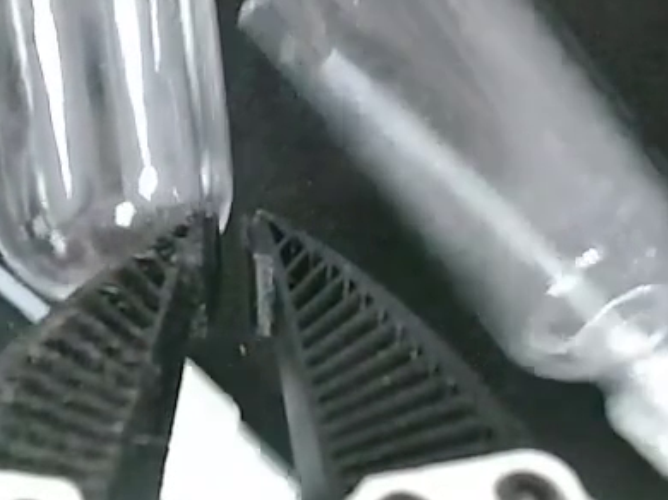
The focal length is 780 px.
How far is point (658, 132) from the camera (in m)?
0.165
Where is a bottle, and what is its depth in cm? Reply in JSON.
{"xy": [403, 26], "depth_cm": 15.2}
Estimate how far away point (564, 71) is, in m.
0.159
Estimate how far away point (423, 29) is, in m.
0.152
